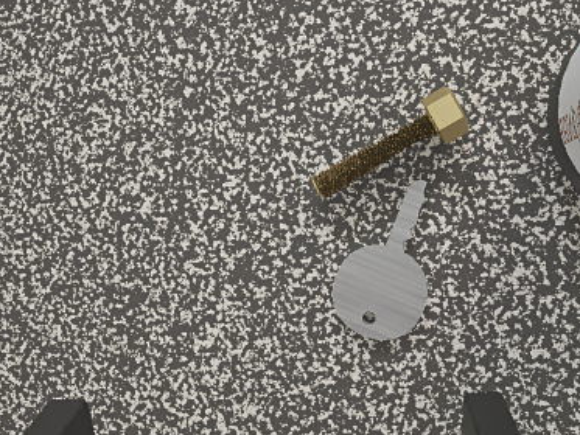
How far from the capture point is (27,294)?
188 millimetres

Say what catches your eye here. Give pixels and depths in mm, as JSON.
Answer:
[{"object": "bolt", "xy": [434, 120], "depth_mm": 136}, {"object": "key", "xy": [384, 280], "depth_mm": 150}]

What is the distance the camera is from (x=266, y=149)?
162mm

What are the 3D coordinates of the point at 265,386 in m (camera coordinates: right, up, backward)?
(-0.008, -0.053, -0.164)

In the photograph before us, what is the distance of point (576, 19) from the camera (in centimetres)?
13.7

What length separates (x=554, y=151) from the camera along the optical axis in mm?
137

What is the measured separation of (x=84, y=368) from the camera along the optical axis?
182 millimetres

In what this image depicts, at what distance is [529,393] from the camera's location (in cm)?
14.2

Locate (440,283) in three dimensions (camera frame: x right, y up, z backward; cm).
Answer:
(4.4, -1.9, -14.8)

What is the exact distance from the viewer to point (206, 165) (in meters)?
0.17

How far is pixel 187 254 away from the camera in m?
0.17

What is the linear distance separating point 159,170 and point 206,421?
83mm
